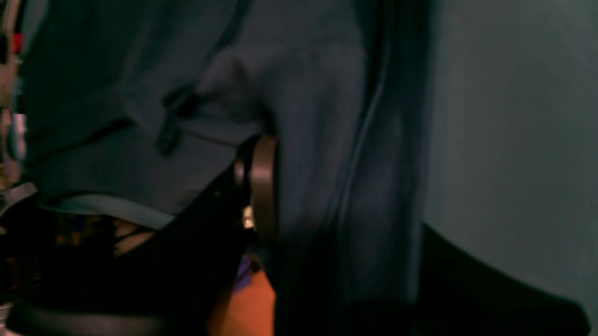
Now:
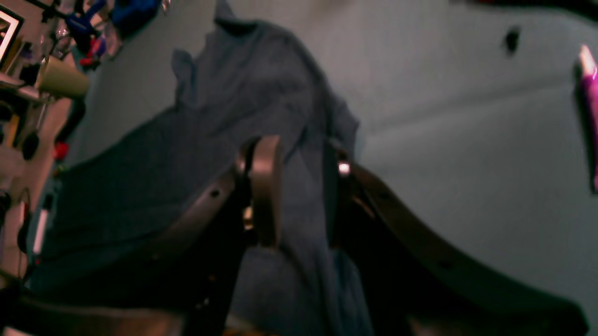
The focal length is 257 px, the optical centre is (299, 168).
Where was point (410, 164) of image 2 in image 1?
out of view
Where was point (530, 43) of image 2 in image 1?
out of view
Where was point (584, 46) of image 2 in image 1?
out of view
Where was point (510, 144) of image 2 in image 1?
out of view
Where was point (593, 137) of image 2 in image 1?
out of view
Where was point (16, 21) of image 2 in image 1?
out of view
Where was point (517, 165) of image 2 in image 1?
out of view
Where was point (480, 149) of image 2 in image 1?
out of view
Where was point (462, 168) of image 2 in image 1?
out of view
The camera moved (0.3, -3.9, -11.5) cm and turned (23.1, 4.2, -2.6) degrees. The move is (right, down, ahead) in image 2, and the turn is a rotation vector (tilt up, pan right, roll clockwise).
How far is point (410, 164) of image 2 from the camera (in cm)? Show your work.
In image 1: out of view, so can't triangulate
Depth by eye: about 21.5 cm
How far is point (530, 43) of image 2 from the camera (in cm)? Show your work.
In image 1: out of view, so can't triangulate
Depth by eye: about 19.4 cm
